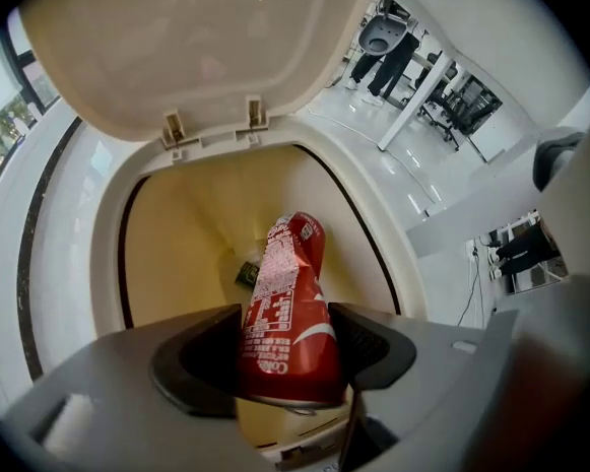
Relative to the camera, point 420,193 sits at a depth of 32.6 inches.
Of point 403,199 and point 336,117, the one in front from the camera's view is point 403,199.
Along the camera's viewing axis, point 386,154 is 34.3 inches out.
